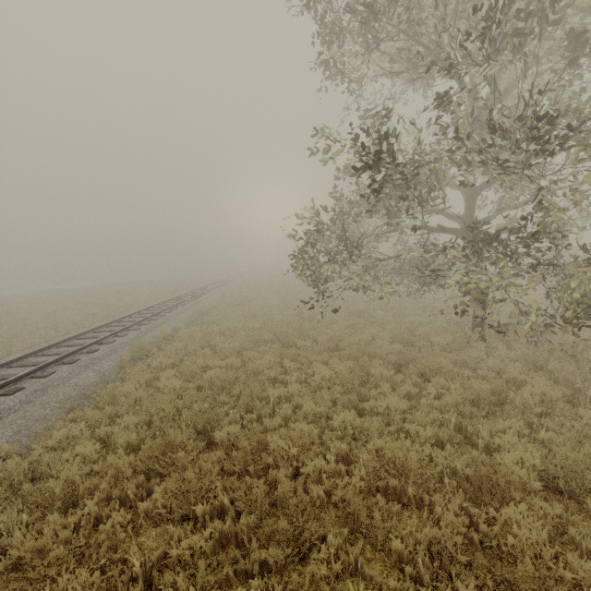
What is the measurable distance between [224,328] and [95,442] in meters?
8.75

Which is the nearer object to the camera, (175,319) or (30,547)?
(30,547)

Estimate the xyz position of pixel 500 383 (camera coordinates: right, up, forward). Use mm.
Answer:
(4845, -2080, 6969)

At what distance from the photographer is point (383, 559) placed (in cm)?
370

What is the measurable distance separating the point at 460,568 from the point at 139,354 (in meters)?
10.8

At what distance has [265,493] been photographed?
4492 millimetres

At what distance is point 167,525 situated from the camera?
4309mm

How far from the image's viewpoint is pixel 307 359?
9.88 meters

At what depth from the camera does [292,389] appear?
745 centimetres

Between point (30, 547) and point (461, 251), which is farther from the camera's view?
point (461, 251)

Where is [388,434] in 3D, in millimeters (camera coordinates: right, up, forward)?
(1841, -2758, 5863)

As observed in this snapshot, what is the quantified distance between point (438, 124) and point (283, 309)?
1430 cm

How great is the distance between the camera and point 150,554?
364 centimetres

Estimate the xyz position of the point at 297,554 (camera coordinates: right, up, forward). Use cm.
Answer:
(3, -311, 355)

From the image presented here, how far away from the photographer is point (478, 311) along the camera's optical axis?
24.3 ft

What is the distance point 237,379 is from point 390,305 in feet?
42.9

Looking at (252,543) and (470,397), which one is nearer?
(252,543)

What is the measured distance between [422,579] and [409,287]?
6.89 metres

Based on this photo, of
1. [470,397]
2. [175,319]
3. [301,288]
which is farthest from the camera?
[301,288]

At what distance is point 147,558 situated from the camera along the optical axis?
3.53 m

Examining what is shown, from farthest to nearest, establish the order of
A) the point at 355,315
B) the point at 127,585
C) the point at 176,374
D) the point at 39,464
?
the point at 355,315 → the point at 176,374 → the point at 39,464 → the point at 127,585

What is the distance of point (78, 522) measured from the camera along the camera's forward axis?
4207 millimetres
